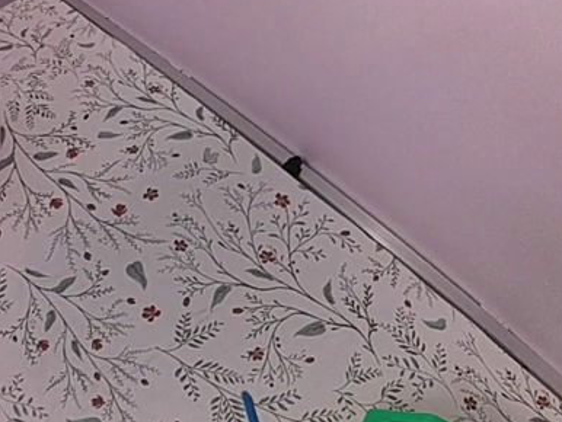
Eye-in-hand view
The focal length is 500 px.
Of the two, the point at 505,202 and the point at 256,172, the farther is the point at 256,172.
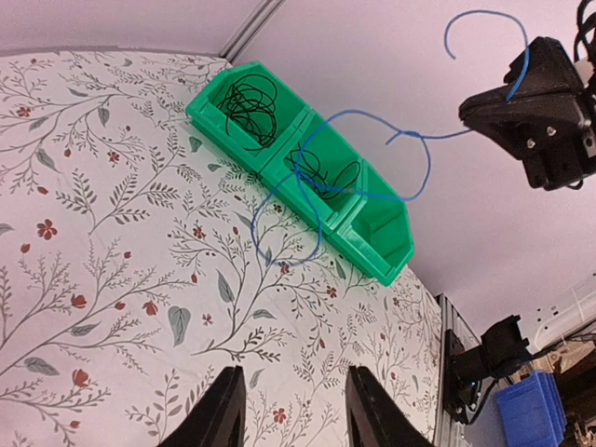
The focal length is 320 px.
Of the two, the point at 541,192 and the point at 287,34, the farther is the point at 287,34.
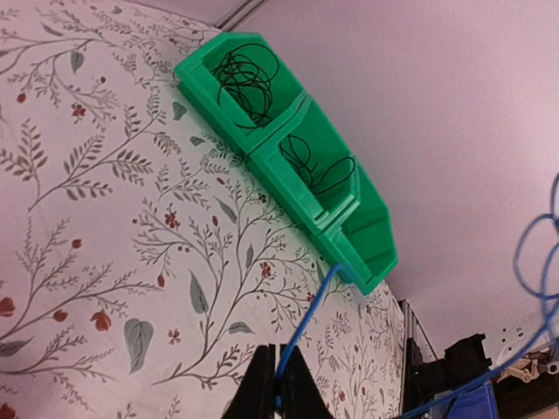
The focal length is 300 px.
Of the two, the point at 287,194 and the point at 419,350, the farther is the point at 419,350.
